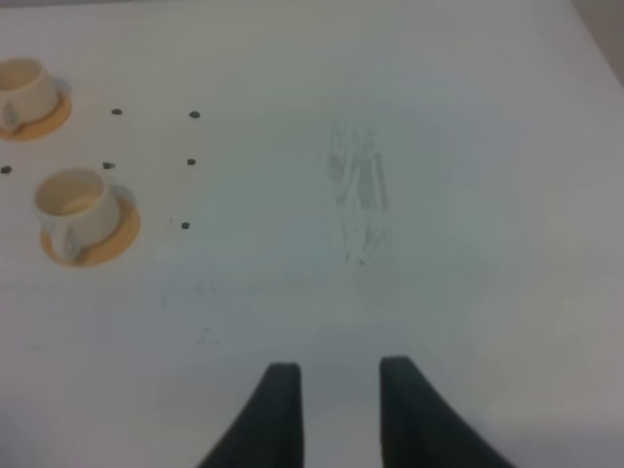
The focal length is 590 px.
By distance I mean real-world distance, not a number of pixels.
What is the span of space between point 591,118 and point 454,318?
0.254 m

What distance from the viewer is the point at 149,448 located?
0.353m

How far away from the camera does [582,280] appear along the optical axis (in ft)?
1.380

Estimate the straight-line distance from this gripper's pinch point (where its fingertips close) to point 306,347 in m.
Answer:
0.277

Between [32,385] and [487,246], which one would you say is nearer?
[32,385]

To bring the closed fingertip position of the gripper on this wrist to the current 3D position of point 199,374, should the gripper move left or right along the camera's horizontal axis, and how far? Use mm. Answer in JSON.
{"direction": "left", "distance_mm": 77}

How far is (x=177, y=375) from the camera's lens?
0.383m

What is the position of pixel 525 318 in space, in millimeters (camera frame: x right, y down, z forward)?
(146, 55, 402)

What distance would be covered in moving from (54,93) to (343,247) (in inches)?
12.22

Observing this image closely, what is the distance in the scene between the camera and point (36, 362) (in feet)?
1.287

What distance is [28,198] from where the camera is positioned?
1.599ft

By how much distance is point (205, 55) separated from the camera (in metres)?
0.611

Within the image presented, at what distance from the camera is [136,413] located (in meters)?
0.364

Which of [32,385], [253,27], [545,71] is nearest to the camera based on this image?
[32,385]

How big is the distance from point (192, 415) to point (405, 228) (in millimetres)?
208

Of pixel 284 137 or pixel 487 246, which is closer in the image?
pixel 487 246

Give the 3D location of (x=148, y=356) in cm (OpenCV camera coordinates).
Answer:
(-10.7, 7.8, 39.2)

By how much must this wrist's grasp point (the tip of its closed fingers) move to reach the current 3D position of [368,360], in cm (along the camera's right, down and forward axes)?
(3.3, 4.9, 26.6)

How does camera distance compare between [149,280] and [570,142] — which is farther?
[570,142]

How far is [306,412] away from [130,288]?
0.160 meters

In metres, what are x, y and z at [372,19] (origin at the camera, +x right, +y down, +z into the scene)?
(0.068, -0.238, 0.644)

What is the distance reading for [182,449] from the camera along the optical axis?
35.2 cm

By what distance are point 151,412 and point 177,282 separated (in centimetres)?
9.9

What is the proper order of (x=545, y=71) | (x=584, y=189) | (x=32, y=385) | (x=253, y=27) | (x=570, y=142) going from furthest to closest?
(x=253, y=27) → (x=545, y=71) → (x=570, y=142) → (x=584, y=189) → (x=32, y=385)

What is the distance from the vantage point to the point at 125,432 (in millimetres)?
113

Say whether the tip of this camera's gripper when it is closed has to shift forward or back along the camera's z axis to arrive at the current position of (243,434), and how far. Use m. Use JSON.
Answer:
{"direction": "back", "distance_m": 0.033}

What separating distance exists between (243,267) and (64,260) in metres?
0.134
